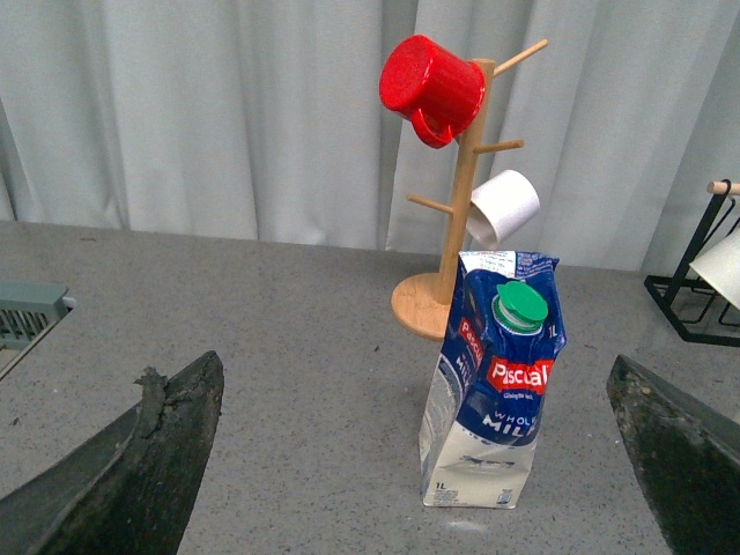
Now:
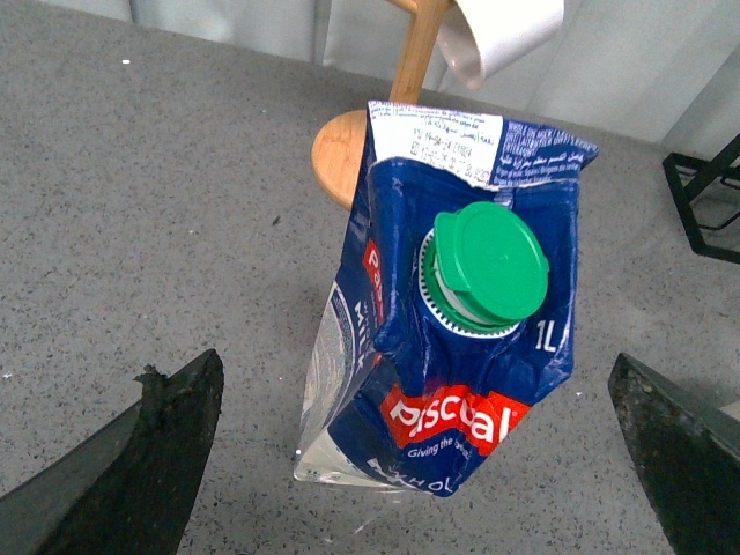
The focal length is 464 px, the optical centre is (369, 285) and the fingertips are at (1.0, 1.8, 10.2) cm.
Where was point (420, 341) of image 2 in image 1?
[500, 337]
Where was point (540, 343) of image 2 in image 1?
[551, 335]
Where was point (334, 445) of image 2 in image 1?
[461, 427]
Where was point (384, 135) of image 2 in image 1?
[468, 262]
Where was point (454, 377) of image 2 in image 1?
[518, 358]
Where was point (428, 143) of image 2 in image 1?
[486, 263]
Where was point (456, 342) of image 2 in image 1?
[515, 338]
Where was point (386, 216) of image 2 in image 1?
[477, 295]
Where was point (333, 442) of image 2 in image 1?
[460, 425]
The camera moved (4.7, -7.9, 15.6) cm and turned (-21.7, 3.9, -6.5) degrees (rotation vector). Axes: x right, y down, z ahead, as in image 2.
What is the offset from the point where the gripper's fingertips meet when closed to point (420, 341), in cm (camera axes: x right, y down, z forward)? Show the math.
Same point in image 1: (500, 337)
Lens distortion: small
Corrected for the turn = (500, 337) rotated by (21.7, -3.9, 6.5) degrees = (472, 172)
Disparity in y = 172 - 341 = -169 px
Pixels from centre = 172 - 285 = -113 px
Depth = (focal length * move down - pixels from centre * move ahead) / disparity = (464 * (-7.9) - (-113) * 15.6) / (-169) = (-3665.6 - (-1762.8)) / (-169) = -1902.8 / (-169) = 11.3 cm
Right of the camera = (x - centre x) * depth / focal length = (420 - 369) * 11.3 / 464 = 1.2 cm
Down from the camera = (y - centre y) * depth / focal length = (341 - 285) * 11.3 / 464 = 1.4 cm
From the fingertips = (right, down, depth) - fingertips = (1.2, 1.4, 11.3) - (1.0, 1.8, 10.2) = (0.2, -0.4, 1.1) cm
Is that point where the fingertips would close? maybe
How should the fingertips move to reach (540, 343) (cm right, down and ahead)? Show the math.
Same point in image 1: (551, 335)
Lens distortion: small
Corrected for the turn = (551, 335) rotated by (21.7, -3.9, 6.5) degrees = (522, 176)
Disparity in y = 176 - 343 = -167 px
Pixels from centre = 176 - 285 = -109 px
Depth = (focal length * move down - pixels from centre * move ahead) / disparity = (464 * (-7.9) - (-109) * 15.6) / (-167) = (-3665.6 - (-1700.4)) / (-167) = -1965.2 / (-167) = 11.8 cm
Right of the camera = (x - centre x) * depth / focal length = (540 - 369) * 11.8 / 464 = 4.3 cm
Down from the camera = (y - centre y) * depth / focal length = (343 - 285) * 11.8 / 464 = 1.5 cm
From the fingertips = (right, down, depth) - fingertips = (4.3, 1.5, 11.8) - (1.0, 1.8, 10.2) = (3.3, -0.3, 1.6) cm
Is that point where the fingertips would close? no
